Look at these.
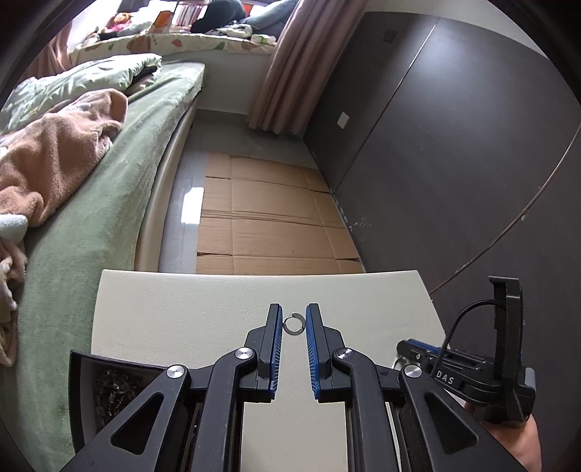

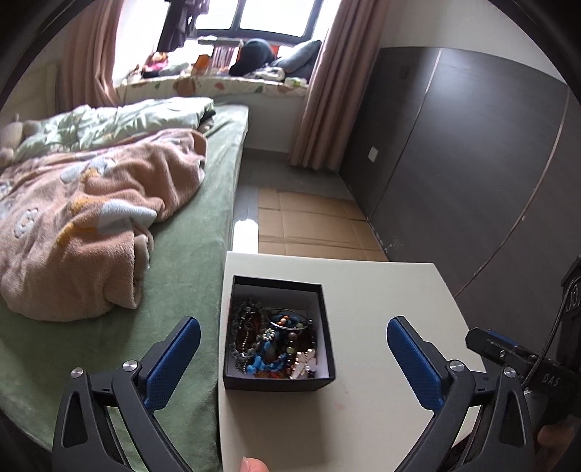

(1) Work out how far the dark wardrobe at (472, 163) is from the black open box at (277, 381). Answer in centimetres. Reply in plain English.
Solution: The dark wardrobe at (472, 163) and the black open box at (277, 381) sit about 92.6 centimeters from each other.
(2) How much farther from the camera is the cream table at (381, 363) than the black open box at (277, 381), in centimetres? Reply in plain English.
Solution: The camera's distance to the cream table at (381, 363) is greater than its distance to the black open box at (277, 381) by 8.7 centimeters.
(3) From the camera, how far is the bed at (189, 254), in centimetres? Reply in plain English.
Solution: The bed at (189, 254) is at a depth of 31.9 centimeters.
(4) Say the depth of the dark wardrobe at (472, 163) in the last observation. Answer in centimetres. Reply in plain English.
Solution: The photo places the dark wardrobe at (472, 163) in the last observation at a depth of 58.8 centimeters.
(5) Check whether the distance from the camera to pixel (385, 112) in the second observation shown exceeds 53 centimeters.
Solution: Yes
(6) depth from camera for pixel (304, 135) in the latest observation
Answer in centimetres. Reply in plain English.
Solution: Pixel (304, 135) in the latest observation appears at a camera distance of 143.1 centimeters.
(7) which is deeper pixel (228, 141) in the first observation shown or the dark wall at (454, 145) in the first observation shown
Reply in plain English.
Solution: Of pixel (228, 141) in the first observation shown and the dark wall at (454, 145) in the first observation shown, the more remote from the camera is pixel (228, 141) in the first observation shown.
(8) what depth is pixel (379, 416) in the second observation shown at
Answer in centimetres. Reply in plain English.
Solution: Seen from the camera, pixel (379, 416) in the second observation shown lies at a depth of 20.3 centimeters.
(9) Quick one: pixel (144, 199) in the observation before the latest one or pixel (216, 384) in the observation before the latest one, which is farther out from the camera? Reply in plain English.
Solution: For pixel (216, 384) in the observation before the latest one versus pixel (144, 199) in the observation before the latest one, the deeper object is pixel (144, 199) in the observation before the latest one.
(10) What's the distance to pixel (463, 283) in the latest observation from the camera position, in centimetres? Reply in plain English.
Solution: The depth at pixel (463, 283) in the latest observation is 64.4 centimeters.
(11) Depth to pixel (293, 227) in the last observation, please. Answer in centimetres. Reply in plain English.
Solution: Pixel (293, 227) in the last observation sits 115.8 centimeters from the camera.
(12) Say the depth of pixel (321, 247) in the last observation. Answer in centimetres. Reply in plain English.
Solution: Pixel (321, 247) in the last observation sits 109.2 centimeters from the camera.
